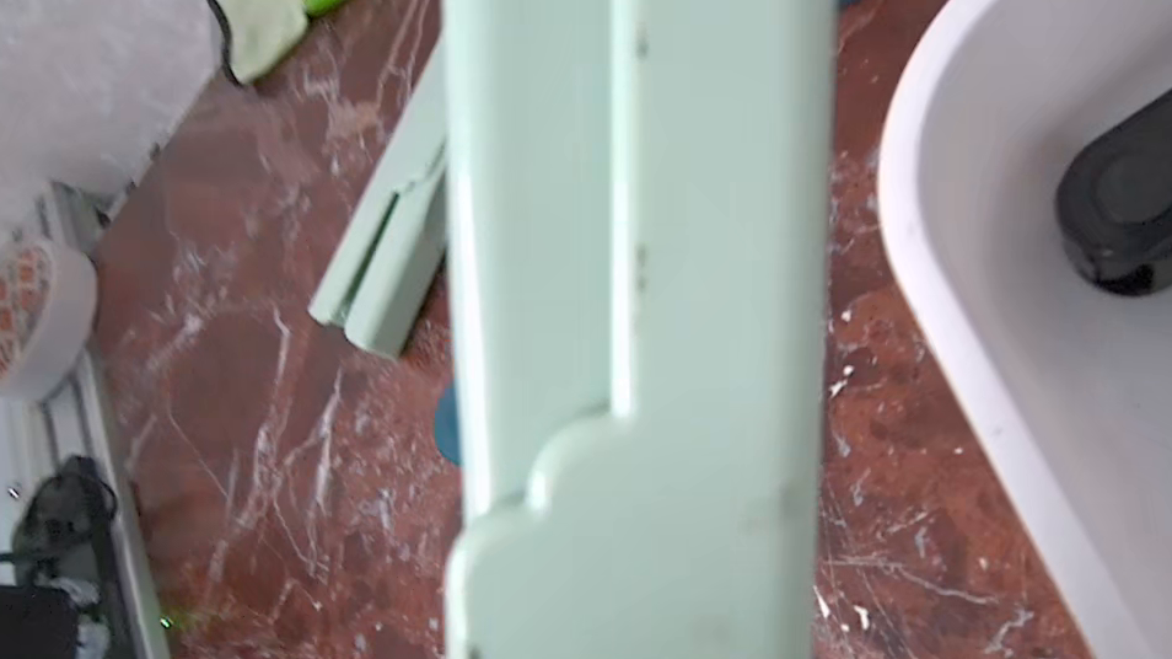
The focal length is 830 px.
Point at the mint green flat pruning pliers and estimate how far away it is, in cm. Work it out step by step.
Location: (619, 268)
Endpoints: (455, 368), (822, 368)
Size in the image = 822 - 455 = 367 px
Physical size ≈ 2.9 cm
Distance from the camera = focal length · physical size / size in the image = 830 · 2.9 / 367 = 6.6 cm
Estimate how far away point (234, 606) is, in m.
0.364
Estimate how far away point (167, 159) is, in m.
0.488
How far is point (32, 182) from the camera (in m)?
0.563
